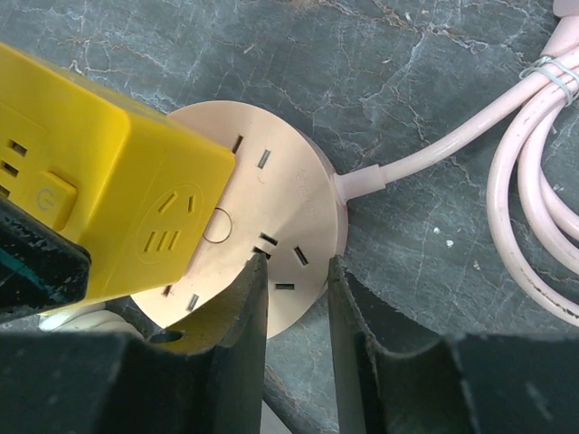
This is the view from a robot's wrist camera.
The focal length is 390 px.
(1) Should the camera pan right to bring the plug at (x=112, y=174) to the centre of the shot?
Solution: no
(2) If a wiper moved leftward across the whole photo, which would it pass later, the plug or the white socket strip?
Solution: the plug
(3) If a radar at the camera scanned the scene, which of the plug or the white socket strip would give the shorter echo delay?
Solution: the plug
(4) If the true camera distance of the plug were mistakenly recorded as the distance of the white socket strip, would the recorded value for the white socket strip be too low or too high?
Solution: too low
